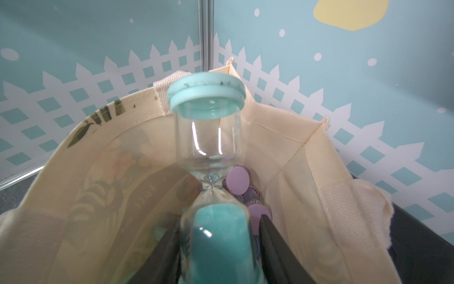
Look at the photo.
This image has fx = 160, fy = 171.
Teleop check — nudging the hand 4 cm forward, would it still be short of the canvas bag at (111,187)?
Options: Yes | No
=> Yes
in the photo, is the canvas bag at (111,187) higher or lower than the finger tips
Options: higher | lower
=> higher
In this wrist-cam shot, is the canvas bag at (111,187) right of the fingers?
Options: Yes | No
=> No
